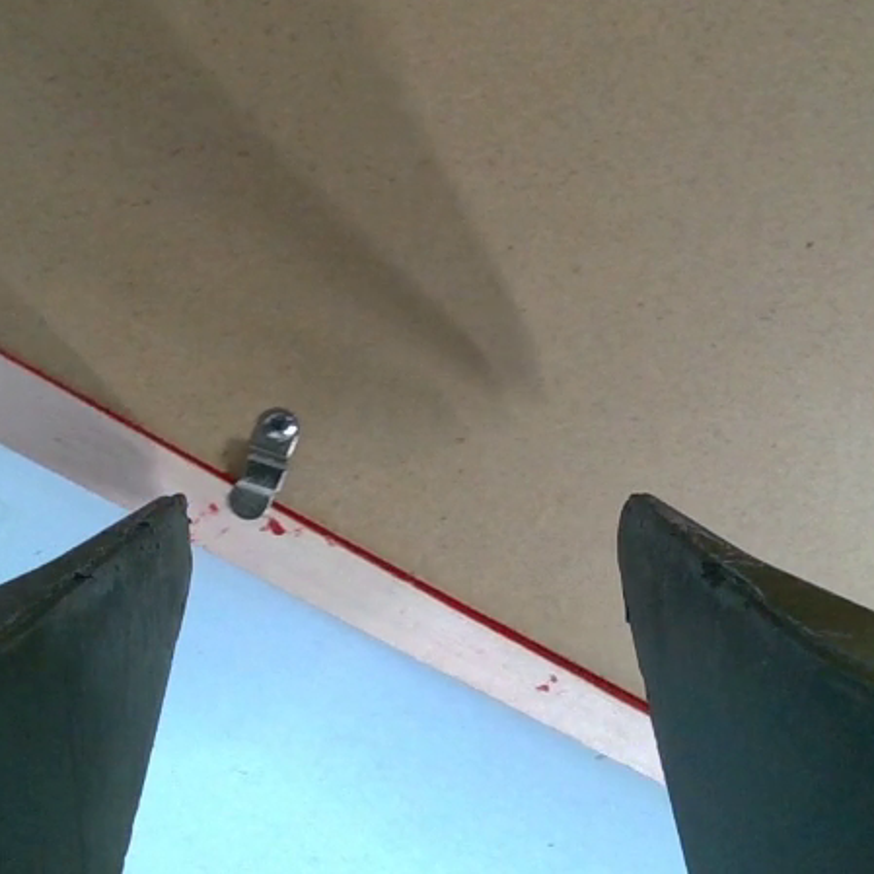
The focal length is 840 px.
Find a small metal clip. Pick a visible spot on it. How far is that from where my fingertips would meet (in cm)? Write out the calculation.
Where the fingertips would meet: pixel (401, 515), depth: about 14.9 cm
Small metal clip: pixel (275, 435), depth: about 16.0 cm
Forward = object depth - fingertip depth = 16.0 - 14.9 = 1.1 cm
Right of the fingertips: about -2.4 cm
Down from the fingertips: about -1.4 cm
Total distance = sqrt(forward^2 + right^2 + down^2) = sqrt(1.1^2 + (-2.4)^2 + (-1.4)^2) = 3.0 cm
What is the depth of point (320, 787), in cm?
22.5
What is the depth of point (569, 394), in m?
0.168
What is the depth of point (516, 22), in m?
0.137
